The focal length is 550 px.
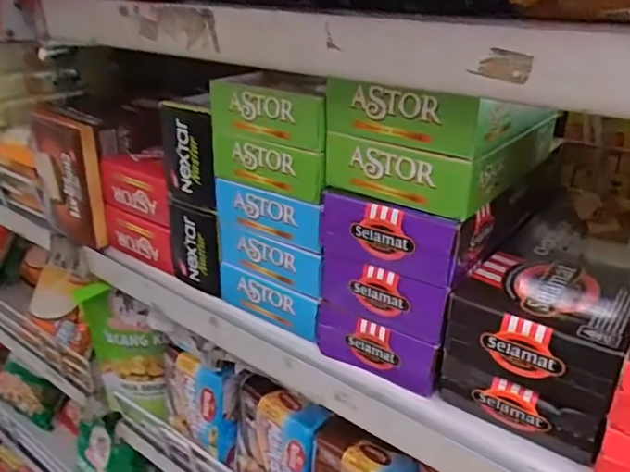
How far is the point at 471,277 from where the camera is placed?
0.297m

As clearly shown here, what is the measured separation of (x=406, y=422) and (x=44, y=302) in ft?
1.698

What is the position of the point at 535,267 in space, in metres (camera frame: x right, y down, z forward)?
(0.124, 0.018, 0.310)

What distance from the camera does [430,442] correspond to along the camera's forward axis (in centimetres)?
31.5

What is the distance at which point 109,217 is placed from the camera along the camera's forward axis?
1.516ft

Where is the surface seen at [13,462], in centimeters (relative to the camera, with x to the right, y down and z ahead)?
(-60.6, 45.5, 111.3)

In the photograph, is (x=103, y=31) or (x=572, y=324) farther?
(x=103, y=31)

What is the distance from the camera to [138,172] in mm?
431

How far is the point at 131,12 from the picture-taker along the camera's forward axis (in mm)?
335

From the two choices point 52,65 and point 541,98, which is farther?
point 52,65

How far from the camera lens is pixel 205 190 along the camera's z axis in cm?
38.0

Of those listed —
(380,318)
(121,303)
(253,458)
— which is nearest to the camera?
(380,318)

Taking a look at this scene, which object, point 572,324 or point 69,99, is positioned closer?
point 572,324

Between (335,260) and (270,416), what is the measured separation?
0.172m

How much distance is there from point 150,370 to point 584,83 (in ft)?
1.545

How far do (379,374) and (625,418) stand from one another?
129 millimetres

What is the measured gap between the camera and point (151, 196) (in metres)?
0.417

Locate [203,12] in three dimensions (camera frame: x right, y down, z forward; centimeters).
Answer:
(-6.1, -12.2, 30.2)

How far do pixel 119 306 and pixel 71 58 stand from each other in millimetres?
258

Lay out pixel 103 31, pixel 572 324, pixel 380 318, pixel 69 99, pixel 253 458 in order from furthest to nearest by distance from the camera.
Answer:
pixel 69 99, pixel 253 458, pixel 103 31, pixel 380 318, pixel 572 324

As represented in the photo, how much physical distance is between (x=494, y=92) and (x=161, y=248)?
293mm

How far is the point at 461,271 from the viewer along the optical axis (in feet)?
0.983

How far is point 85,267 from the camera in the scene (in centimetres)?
48.7
